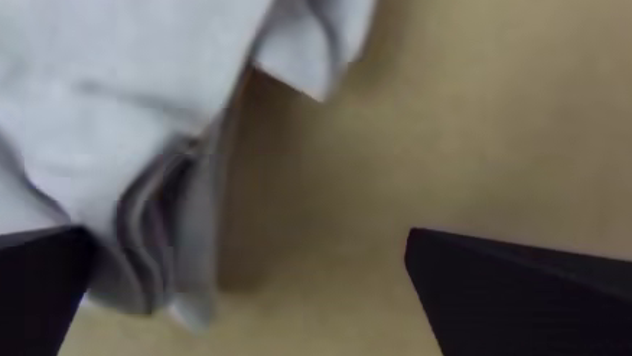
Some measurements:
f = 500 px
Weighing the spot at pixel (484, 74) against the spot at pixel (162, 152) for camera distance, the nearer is the spot at pixel (162, 152).
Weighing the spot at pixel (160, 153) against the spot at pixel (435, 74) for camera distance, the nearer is the spot at pixel (160, 153).
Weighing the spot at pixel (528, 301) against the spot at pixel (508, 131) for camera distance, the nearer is the spot at pixel (528, 301).
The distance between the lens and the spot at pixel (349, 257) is 16.0 centimetres.
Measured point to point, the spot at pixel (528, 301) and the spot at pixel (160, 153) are 8.2 centimetres apart.
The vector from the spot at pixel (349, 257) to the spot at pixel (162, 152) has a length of 7.5 centimetres.
